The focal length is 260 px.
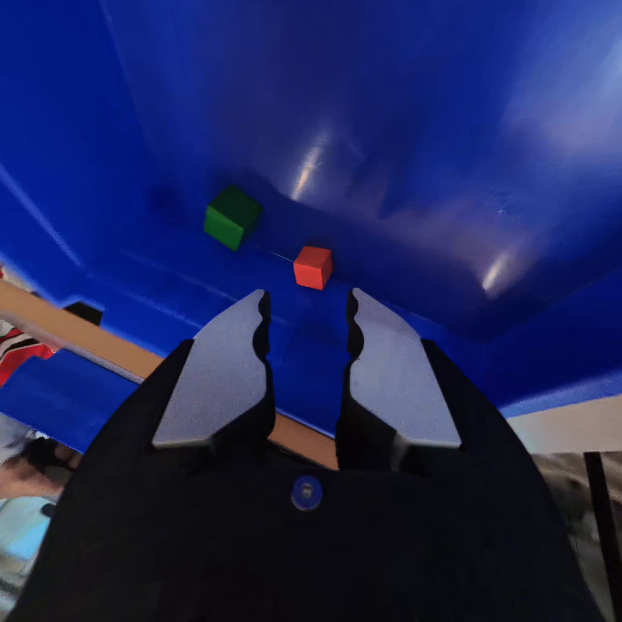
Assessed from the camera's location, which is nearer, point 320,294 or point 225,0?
point 225,0

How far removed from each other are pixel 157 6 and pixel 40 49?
5.2 centimetres

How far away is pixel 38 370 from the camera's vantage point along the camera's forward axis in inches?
15.06

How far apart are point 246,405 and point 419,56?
0.432 feet

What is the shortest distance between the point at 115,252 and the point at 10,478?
385 millimetres

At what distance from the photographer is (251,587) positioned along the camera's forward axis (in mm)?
39

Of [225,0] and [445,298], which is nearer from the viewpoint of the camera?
[225,0]

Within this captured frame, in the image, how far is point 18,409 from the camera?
350 mm

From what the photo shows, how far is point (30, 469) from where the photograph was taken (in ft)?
1.120

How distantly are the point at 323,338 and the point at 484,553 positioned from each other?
13.6 centimetres

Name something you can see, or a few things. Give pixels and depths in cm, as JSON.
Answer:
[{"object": "red-and-white garment", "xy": [20, 350], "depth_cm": 64.1}, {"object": "red cube", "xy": [312, 267], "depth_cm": 16.7}, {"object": "blue box", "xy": [437, 134], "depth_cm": 10.9}, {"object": "green cube", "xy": [231, 217], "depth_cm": 15.6}]

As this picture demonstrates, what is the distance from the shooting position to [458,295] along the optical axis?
16.7 centimetres

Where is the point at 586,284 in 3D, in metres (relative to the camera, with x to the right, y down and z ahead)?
(0.139, -0.013, 0.132)

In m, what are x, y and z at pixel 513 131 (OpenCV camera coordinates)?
(0.077, -0.068, 0.099)

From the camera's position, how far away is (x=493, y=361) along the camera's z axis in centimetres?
17.6

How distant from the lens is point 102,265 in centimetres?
17.7

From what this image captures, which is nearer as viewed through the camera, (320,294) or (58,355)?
(320,294)

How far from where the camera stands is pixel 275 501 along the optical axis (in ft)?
0.156
